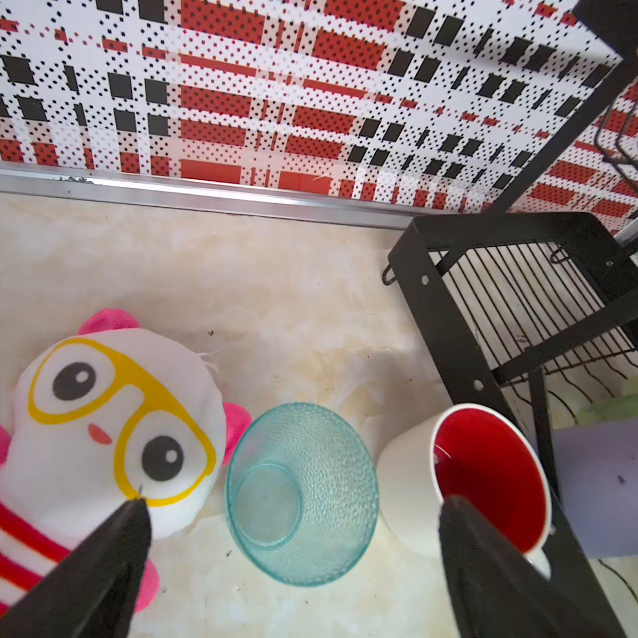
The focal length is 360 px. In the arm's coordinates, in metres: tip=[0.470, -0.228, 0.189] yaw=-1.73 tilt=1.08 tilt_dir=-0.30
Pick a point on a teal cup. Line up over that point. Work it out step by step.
Teal cup: pixel (301, 492)
Going straight down, the gripper lands at: (246, 539)
Offset right in the image ≈ 0.051 m
Offset up in the image ≈ 0.035 m
Image right, in the arm's axes = (cos(yaw), sin(yaw)) = (cos(-1.73), sin(-1.73)) = (-0.159, -0.987)
Image up, in the arm's axes = (-sin(yaw), cos(yaw)) = (0.987, -0.159)
Move = offset right * image right + offset up * image up = 0.051 * (-0.159, -0.987) + 0.035 * (0.987, -0.159) = (0.026, -0.056) m
Target = tip + move = (0.470, -0.228) + (0.026, -0.056) = (0.496, -0.284) m
Distance to move = sqrt(0.026^2 + (-0.056)^2) = 0.062 m
Lined up already (within 0.02 m)? 0.062 >= 0.02, so no
